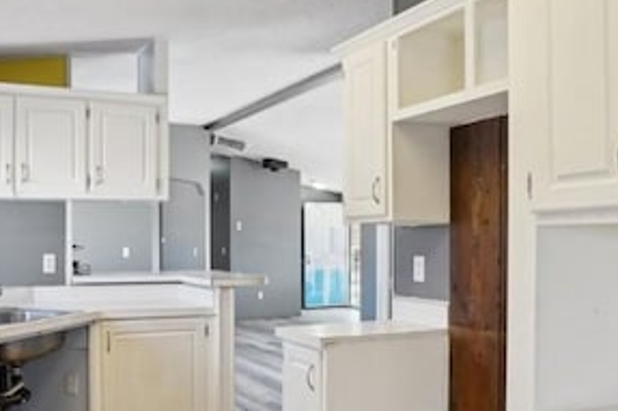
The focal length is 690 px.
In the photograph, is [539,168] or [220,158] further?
[220,158]

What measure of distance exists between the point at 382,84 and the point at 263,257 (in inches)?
298

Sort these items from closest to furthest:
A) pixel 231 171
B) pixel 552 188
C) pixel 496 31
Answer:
pixel 552 188
pixel 496 31
pixel 231 171

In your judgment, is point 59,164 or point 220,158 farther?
point 220,158

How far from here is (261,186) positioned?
10332 mm

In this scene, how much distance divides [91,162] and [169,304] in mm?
973

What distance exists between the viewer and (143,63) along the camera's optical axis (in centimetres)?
447

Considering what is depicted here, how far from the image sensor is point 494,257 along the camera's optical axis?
109 inches

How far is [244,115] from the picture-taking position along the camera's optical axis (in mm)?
7207

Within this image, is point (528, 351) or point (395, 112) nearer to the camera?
point (528, 351)

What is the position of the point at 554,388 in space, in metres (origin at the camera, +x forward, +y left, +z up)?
(1.85, -0.62, -0.47)

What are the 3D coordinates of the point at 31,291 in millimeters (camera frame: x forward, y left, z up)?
(3887, 1630, -505)

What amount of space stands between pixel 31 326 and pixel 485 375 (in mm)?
2014

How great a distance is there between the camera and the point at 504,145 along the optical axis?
2.74 metres

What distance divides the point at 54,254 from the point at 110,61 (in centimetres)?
151

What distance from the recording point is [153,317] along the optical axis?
3740 millimetres

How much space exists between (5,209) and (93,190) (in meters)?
0.57

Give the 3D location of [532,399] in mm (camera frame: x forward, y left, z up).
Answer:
(1829, -561, -495)

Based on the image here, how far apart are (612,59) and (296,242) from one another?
29.9ft

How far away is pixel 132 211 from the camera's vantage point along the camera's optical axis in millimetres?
5934

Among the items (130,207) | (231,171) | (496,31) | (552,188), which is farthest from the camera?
(231,171)

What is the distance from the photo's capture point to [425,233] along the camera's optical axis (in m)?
3.15

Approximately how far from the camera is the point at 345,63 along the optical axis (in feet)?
10.2
